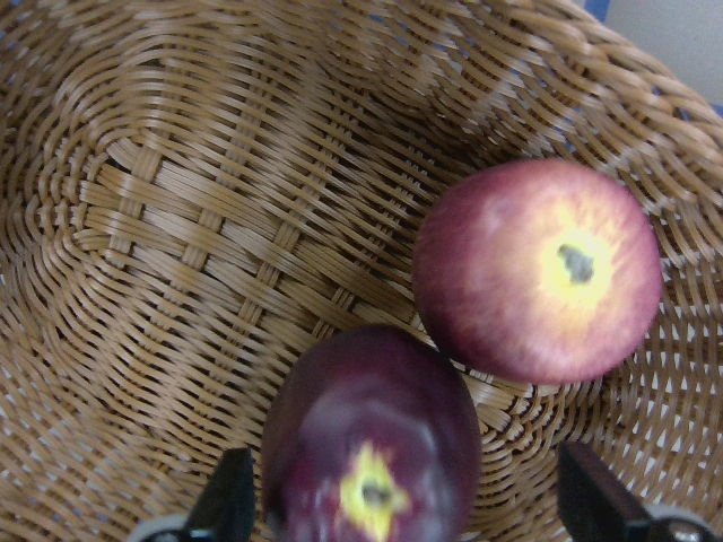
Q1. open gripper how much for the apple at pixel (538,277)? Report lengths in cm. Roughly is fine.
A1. 8 cm.

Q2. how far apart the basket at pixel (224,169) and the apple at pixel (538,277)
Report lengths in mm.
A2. 130 mm.

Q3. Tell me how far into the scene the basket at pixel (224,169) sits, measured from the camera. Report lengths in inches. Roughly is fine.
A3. 8 in.

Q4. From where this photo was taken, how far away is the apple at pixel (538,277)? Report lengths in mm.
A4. 149 mm.

